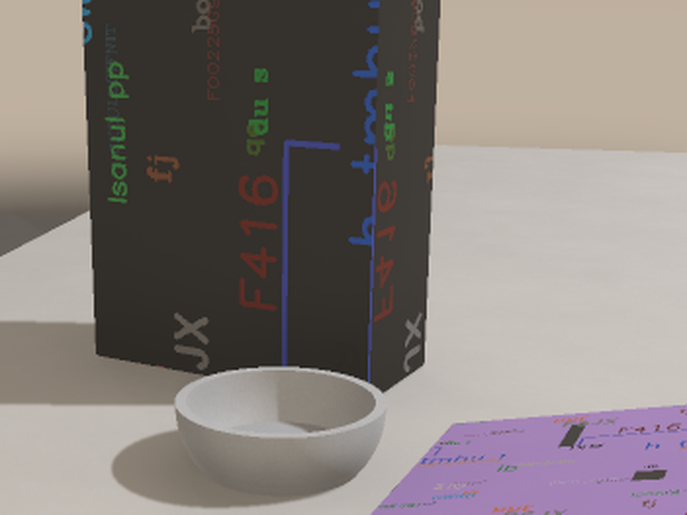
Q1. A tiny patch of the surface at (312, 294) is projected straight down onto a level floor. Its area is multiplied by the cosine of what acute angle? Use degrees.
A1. 90 degrees

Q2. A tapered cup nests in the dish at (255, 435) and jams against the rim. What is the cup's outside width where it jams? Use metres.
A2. 0.048 m

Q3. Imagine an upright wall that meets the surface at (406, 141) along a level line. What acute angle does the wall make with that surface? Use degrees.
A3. 0 degrees

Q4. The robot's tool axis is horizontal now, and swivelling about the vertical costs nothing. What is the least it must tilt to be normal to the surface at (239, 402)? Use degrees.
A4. 16 degrees

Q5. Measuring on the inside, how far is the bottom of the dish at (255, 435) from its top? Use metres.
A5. 0.014 m

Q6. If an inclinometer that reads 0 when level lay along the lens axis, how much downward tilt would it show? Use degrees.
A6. 13 degrees

